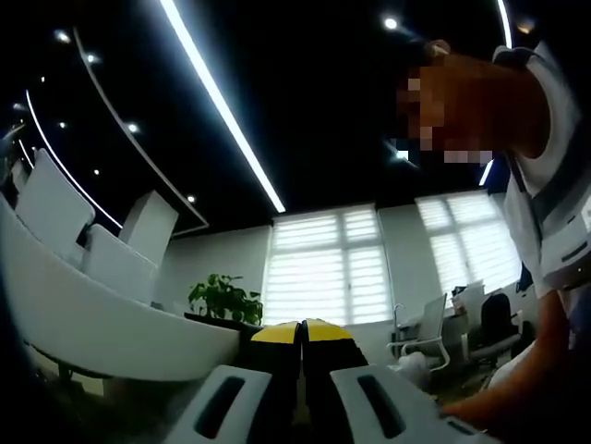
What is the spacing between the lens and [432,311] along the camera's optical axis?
122.7 centimetres

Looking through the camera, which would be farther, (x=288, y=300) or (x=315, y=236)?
(x=315, y=236)

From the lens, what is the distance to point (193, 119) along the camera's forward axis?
202.6 cm

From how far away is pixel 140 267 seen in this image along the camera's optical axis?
2.223ft

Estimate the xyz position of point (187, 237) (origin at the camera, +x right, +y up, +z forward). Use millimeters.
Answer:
(-2556, -261, 3884)

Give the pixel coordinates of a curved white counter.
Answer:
(102, 324)

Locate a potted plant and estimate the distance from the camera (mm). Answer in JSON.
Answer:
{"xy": [224, 299], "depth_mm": 893}

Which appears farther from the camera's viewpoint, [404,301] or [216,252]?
[216,252]

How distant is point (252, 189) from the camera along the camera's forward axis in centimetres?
302.9

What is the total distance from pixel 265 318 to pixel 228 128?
244.6 centimetres

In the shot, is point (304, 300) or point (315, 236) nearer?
point (304, 300)

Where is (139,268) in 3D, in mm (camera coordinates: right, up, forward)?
(-760, -202, 672)

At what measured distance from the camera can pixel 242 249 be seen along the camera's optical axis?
10.593 ft

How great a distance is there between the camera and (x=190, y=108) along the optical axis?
6.199 ft

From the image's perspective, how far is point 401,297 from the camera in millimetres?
2065

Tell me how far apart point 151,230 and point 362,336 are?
3400 mm

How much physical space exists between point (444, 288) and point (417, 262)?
52.8 centimetres

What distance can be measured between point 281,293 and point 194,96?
2.893 meters

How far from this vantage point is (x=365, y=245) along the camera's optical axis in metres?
2.664
